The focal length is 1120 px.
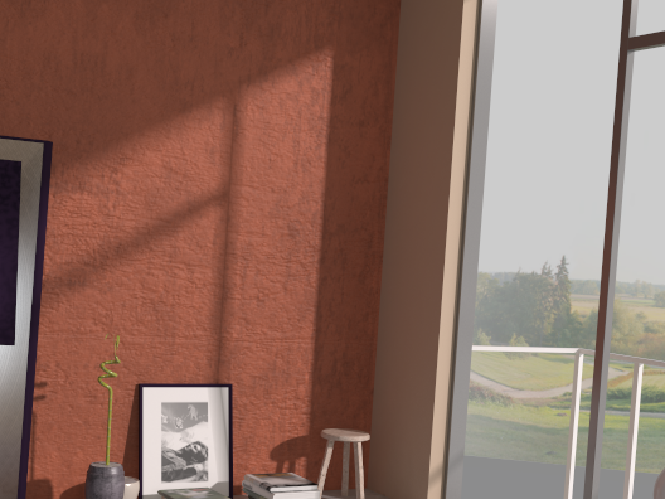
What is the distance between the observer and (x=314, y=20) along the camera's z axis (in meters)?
5.57

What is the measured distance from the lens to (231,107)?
17.7ft

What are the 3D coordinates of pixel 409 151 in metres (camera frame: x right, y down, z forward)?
(0.39, -0.49, 5.63)

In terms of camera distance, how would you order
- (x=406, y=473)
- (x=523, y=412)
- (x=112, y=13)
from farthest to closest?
(x=523, y=412)
(x=406, y=473)
(x=112, y=13)

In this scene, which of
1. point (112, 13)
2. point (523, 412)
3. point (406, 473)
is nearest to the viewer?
point (112, 13)

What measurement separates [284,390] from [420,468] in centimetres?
78

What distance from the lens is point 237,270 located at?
5.42 m

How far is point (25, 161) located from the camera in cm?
456

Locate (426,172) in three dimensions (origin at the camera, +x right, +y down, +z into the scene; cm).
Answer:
(46, -38, 548)

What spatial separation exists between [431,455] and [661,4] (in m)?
18.1

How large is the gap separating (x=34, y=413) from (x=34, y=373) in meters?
0.48

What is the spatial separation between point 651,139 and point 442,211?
17195 mm

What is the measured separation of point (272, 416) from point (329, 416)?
0.32m

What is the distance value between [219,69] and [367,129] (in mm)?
831

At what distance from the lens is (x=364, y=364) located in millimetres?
5760

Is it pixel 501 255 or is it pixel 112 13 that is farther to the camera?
pixel 501 255

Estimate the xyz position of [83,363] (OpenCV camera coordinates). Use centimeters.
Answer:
(-112, 52, 508)

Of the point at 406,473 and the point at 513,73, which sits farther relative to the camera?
the point at 513,73

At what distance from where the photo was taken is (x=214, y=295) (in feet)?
17.6

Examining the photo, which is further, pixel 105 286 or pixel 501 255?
pixel 501 255

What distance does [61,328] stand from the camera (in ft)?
16.5

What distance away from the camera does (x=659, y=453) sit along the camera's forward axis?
21294mm

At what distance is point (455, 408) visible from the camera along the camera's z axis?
530 cm
